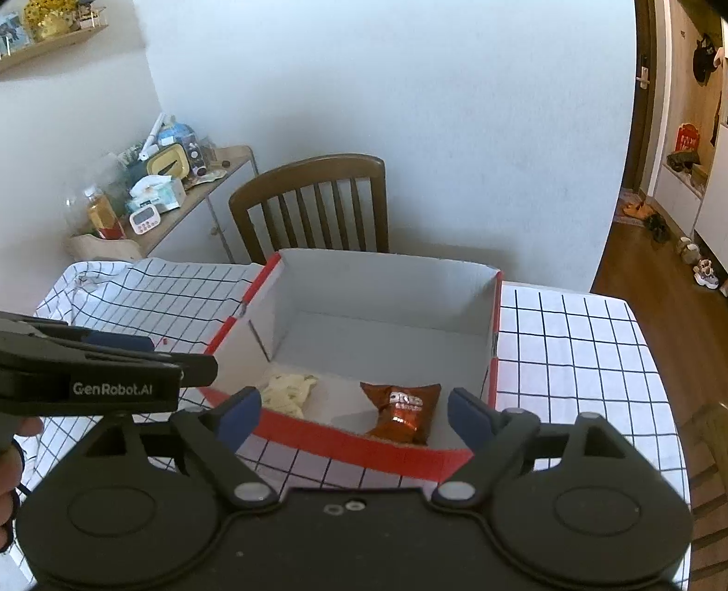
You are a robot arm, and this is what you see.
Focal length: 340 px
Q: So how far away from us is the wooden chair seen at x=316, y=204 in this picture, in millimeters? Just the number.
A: 1023
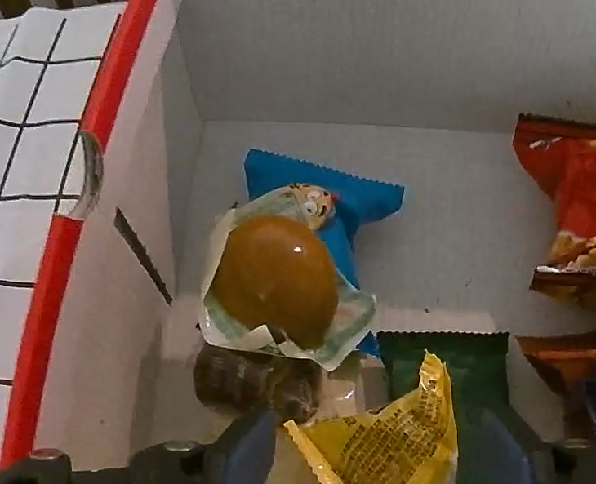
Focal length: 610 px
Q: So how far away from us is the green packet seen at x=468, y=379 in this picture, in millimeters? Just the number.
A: 228
